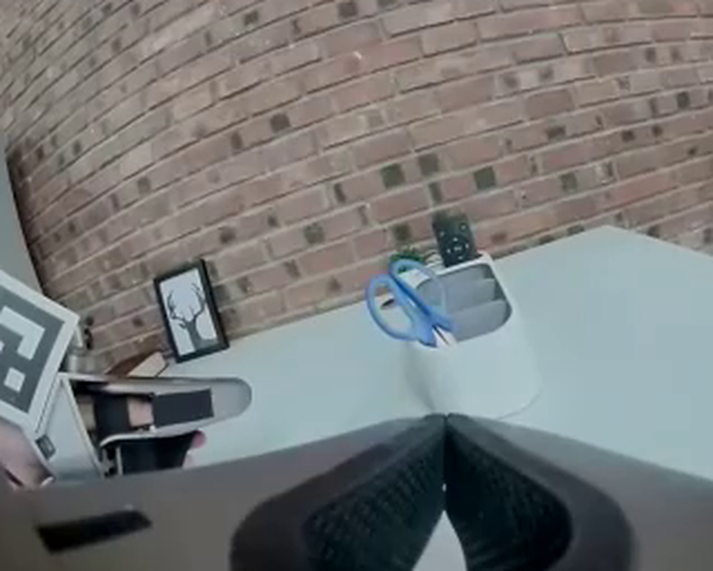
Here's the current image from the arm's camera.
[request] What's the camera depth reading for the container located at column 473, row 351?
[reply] 24.6 centimeters.
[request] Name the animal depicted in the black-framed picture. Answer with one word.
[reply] deer
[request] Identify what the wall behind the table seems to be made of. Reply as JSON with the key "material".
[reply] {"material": "brick"}
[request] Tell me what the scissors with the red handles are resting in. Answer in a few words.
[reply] The scissors' handles are blue, not red; they're in a white organizer.
